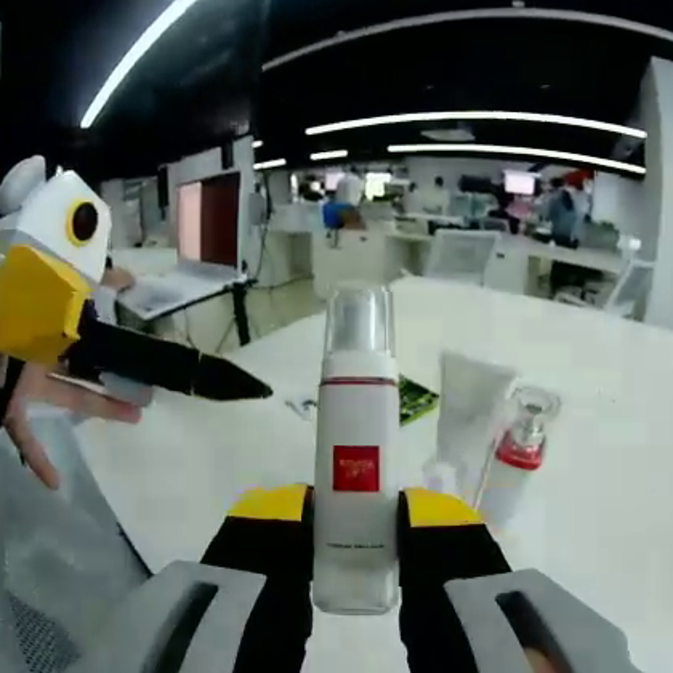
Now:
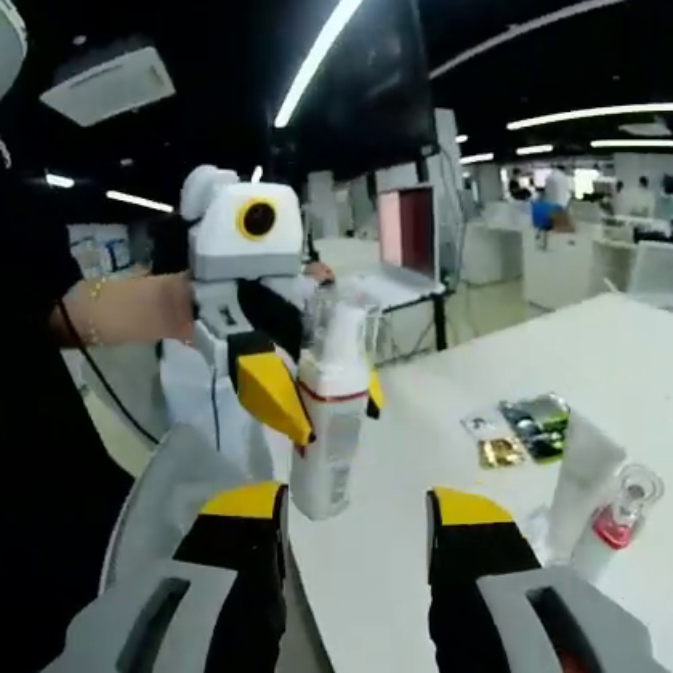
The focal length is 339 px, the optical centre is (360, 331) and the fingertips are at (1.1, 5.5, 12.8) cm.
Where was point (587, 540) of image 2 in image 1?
[494, 471]
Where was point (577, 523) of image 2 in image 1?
[478, 458]
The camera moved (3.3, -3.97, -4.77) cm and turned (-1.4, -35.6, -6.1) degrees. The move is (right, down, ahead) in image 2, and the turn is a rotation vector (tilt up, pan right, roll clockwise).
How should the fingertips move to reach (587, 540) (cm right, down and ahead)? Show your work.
Match in image 1: (494, 471)
Lens distortion: too large to triangulate
Depth ≈ 18.2 cm
Right of the camera ≈ 17.7 cm
Down from the camera ≈ 16.3 cm
From the fingertips = (right, down, depth) − fingertips = (17.7, 16.3, 18.2) − (1.1, 5.5, 12.8) = (16.6, 10.8, 5.4) cm
Between the fingers? no
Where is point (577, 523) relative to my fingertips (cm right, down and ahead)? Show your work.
Match in image 1: (478, 458)
Lens distortion: too large to triangulate
Depth ≈ 20.1 cm
Right of the camera ≈ 17.7 cm
Down from the camera ≈ 15.6 cm
From the fingertips = (right, down, depth) − fingertips = (17.7, 15.6, 20.1) − (1.1, 5.5, 12.8) = (16.6, 10.1, 7.3) cm
Between the fingers? no
